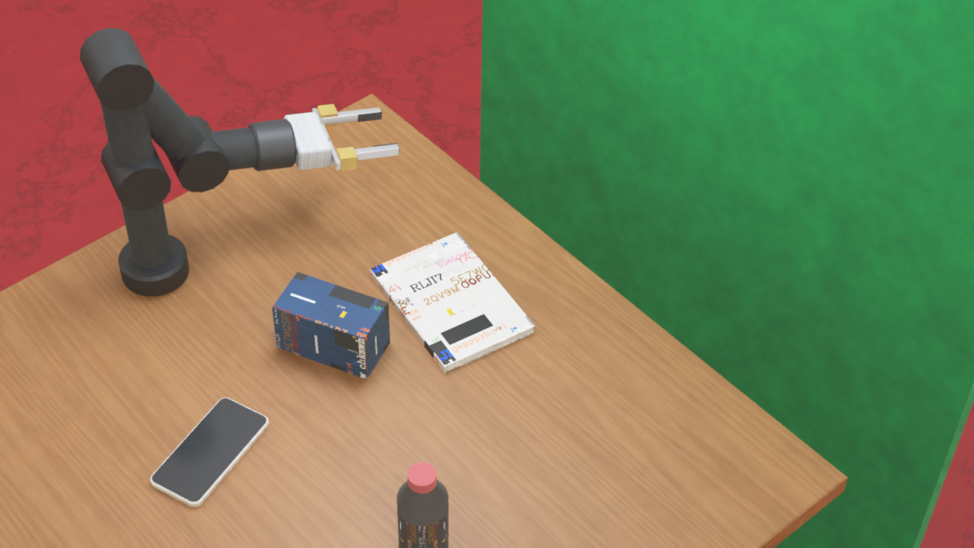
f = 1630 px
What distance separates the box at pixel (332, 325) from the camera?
1.88 meters
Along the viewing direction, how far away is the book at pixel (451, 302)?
1.99 meters
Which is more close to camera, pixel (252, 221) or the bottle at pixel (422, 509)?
the bottle at pixel (422, 509)
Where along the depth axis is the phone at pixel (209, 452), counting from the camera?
1.83 meters
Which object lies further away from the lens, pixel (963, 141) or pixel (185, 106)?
pixel (185, 106)
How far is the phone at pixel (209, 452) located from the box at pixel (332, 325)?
0.20 meters
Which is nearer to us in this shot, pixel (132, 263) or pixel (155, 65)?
pixel (132, 263)
